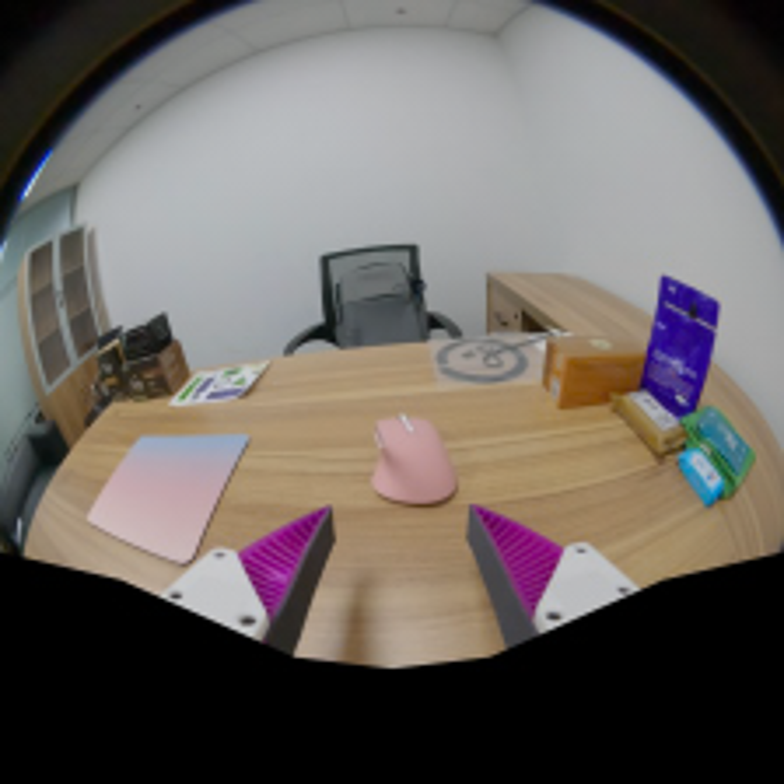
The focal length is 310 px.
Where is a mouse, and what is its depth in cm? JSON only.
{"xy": [414, 467], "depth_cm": 27.8}
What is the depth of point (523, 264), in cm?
153.2
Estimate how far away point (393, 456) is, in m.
0.284
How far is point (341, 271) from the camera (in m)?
1.219
